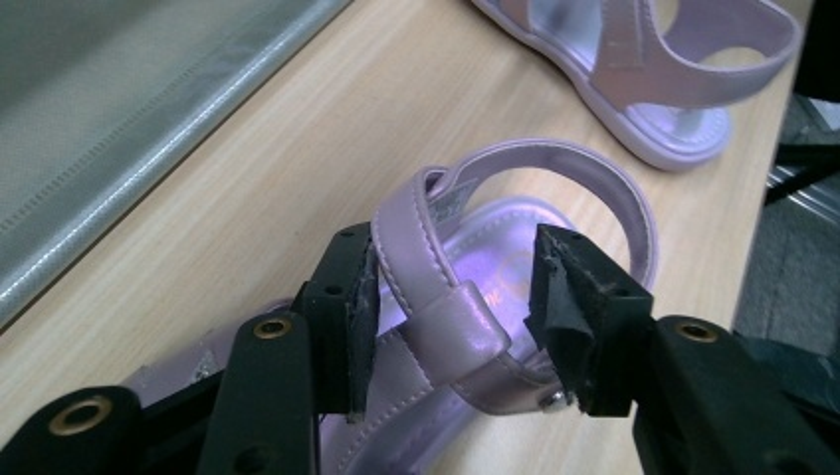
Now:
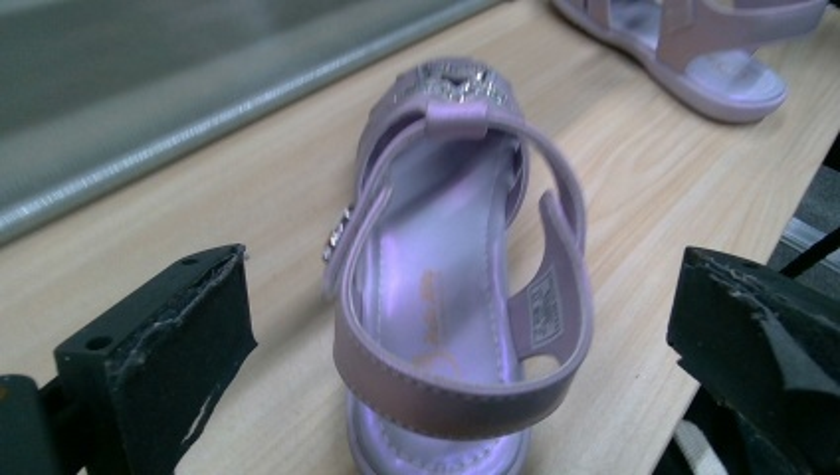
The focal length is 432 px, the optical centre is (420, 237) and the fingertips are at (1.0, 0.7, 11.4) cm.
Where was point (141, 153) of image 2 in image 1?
out of view
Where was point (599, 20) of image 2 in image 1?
[517, 20]
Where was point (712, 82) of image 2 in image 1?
[655, 125]
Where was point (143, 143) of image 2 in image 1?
out of view
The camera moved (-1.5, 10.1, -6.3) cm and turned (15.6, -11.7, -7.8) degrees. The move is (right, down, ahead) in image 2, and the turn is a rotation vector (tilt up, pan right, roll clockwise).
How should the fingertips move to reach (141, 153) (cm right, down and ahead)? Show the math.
In image 1: out of view, so can't triangulate
Depth by eye ~ 18.6 cm
Right of the camera = (x - centre x) * depth / focal length = (141 - 420) * 18.6 / 432 = -12.0 cm
Down from the camera = (y - centre y) * depth / focal length = (153 - 237) * 18.6 / 432 = -3.6 cm
From the fingertips = (right, down, depth) - fingertips = (-12.0, -3.6, 18.6) - (1.0, 0.7, 11.4) = (-13.0, -4.3, 7.2) cm
Would the fingertips close on that exact spot? no
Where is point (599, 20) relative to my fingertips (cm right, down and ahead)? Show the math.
In image 1: (517, 20)
Lens distortion: small
Without the rotation = (517, 20) rotated by (-15.6, 11.7, 7.8) degrees = (623, 163)
Parallax in y = 163 - 20 = 143 px
Pixels from centre = 163 - 237 = -74 px
Depth = (focal length * move down - pixels from centre * move ahead) / parallax = (432 * 10.1 - (-74) * (-6.3)) / 143 = (4363.2 - 466.2) / 143 = 3897 / 143 = 27.3 cm
Right of the camera ~ 11.4 cm
Down from the camera ~ -13.9 cm
From the fingertips = (right, down, depth) - fingertips = (11.4, -13.9, 27.3) - (1.0, 0.7, 11.4) = (10.4, -14.6, 15.9) cm
Would the fingertips close on that exact spot? no
